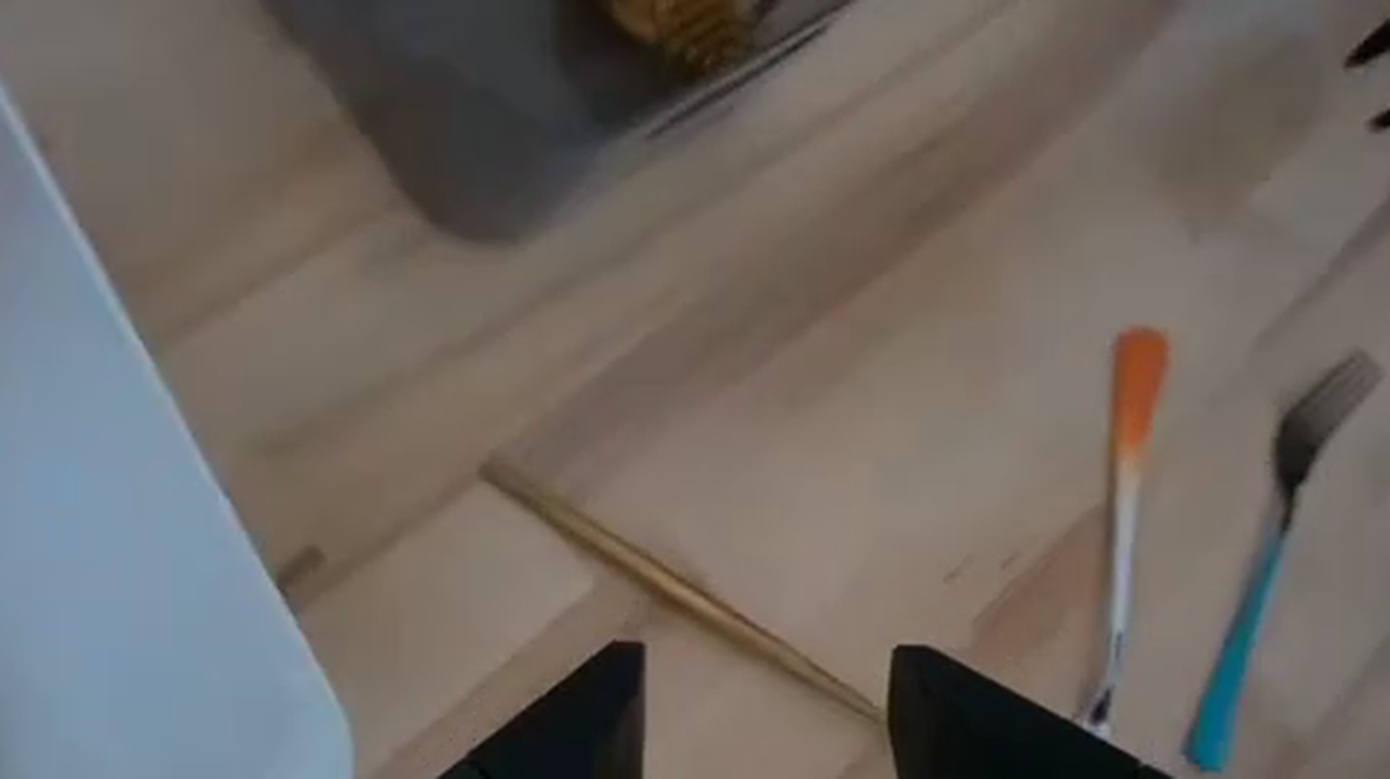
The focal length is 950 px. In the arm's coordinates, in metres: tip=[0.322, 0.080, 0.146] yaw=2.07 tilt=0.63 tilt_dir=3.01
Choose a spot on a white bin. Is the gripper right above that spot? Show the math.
White bin: at (77, 549)
Spot straight below the gripper: (506, 679)
Error right in the picture ~ -0.098 m
Error up in the picture ~ 0.029 m
Picture right, in the arm's axes = (cos(yaw), sin(yaw)) = (cos(2.07), sin(2.07)) = (-0.479, 0.878)
Picture up, in the arm's axes = (-sin(yaw), cos(yaw)) = (-0.878, -0.479)
Move = error right * picture right + error up * picture up = -0.098 * (-0.479, 0.878) + 0.029 * (-0.878, -0.479) = (0.021, -0.100) m
New position = tip + move = (0.322, 0.080) + (0.021, -0.100) = (0.343, -0.020) m
Distance to move = sqrt(0.021**2 + (-0.100)**2) = 0.102 m
Lined up (within 0.02 m)? 0.102 >= 0.02, so no
